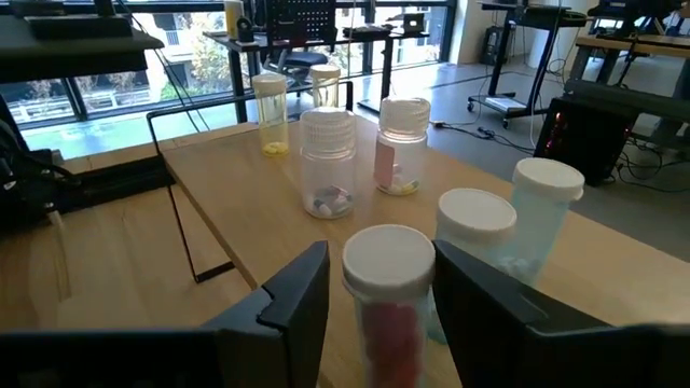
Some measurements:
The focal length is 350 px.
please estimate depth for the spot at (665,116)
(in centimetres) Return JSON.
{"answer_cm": 207.9}
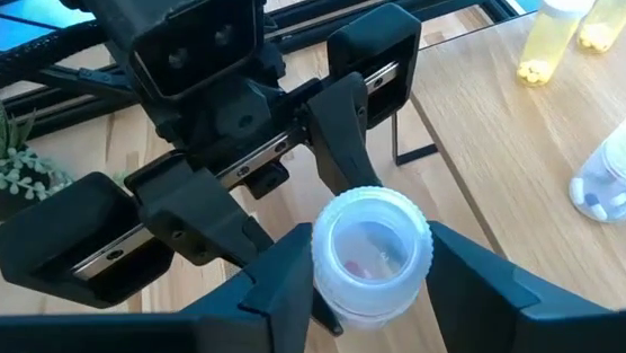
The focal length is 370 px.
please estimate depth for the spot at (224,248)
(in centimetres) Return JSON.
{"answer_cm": 12.6}
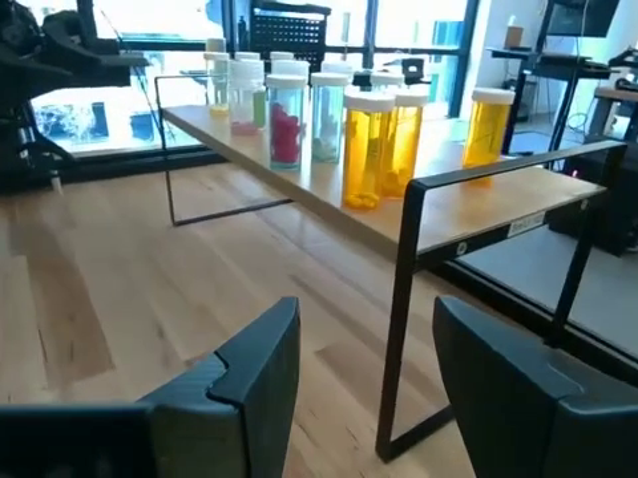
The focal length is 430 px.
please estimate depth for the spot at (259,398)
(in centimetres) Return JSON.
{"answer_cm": 6.6}
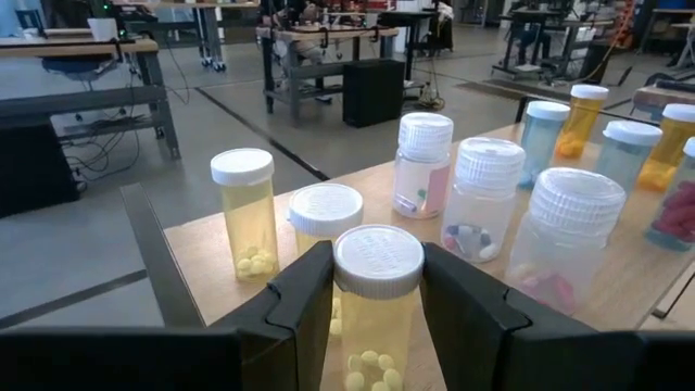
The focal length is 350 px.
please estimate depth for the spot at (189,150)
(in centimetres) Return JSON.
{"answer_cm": 275.9}
